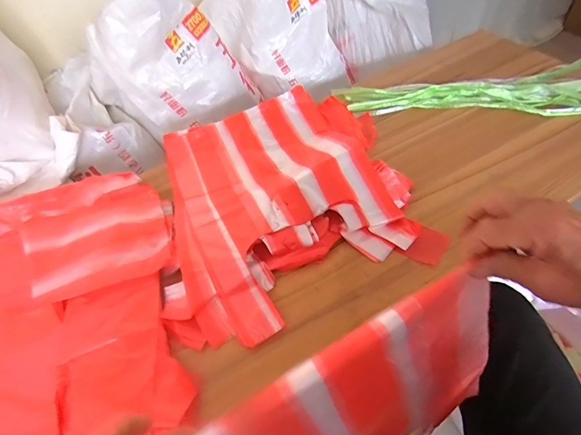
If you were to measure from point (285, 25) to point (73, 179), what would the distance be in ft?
2.063

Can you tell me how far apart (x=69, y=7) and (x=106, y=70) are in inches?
11.09

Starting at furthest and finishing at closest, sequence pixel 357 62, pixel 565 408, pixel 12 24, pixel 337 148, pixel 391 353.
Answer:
pixel 357 62 → pixel 12 24 → pixel 337 148 → pixel 565 408 → pixel 391 353

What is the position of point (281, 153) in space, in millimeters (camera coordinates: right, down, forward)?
(-17, -120, 644)

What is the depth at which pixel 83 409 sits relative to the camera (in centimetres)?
38.2

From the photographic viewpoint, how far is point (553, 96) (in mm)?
675

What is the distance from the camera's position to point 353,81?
1.028 m

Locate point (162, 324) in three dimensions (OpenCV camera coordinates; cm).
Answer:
(-17.0, 14.2, 45.7)

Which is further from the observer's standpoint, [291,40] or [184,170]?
[291,40]

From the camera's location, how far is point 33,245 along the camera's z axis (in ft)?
1.720

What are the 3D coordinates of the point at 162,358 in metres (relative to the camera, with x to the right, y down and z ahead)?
(-0.158, 0.175, 0.426)

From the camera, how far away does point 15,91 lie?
644 millimetres

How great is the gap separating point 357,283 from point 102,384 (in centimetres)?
34.0

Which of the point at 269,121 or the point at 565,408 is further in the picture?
the point at 269,121

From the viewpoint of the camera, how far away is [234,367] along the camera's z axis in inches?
17.28

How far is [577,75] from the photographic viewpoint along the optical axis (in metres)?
0.694

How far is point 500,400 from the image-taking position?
0.472m

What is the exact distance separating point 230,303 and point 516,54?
0.827m

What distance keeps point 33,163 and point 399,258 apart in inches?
28.82

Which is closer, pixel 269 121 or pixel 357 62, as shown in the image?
pixel 269 121

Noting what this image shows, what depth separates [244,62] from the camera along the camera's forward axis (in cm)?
91.9

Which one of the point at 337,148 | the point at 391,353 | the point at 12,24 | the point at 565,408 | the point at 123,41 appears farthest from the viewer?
the point at 12,24

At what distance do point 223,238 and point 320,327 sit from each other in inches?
7.29
